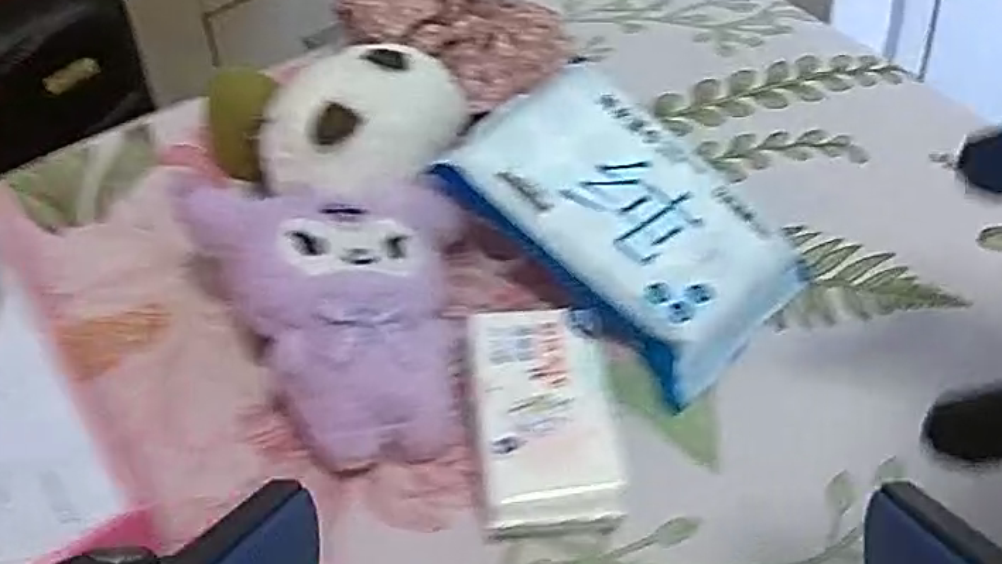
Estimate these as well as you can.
If a scanner read the photo column by column starting from the left, which would it reach first: the blue tissue pack @ (x=626, y=229) or the white panda plush @ (x=365, y=109)?
Answer: The white panda plush
In a coordinate system for this image where y increases upward, would the blue tissue pack @ (x=626, y=229) get a lower y value than the purple plush @ (x=358, y=314)?
Answer: No
Reading the picture upward from its lower edge, which comes last, the purple plush @ (x=358, y=314) or the white panda plush @ (x=365, y=109)?
Answer: The white panda plush
Trimming the image upward from its lower edge, which of the small white tissue pack @ (x=549, y=420) or the blue tissue pack @ (x=626, y=229) is the first to be trimmed off?
Answer: The small white tissue pack
If the robot clears objects from left to right in the image, which does it pick first, the purple plush @ (x=358, y=314) or the blue tissue pack @ (x=626, y=229)?
Answer: The purple plush
